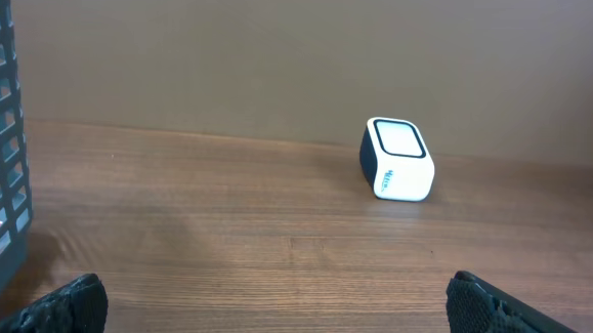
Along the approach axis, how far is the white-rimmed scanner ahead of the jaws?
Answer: Something like 37.8 cm.
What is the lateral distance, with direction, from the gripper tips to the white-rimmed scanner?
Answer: Estimate: 17.0 cm to the right.
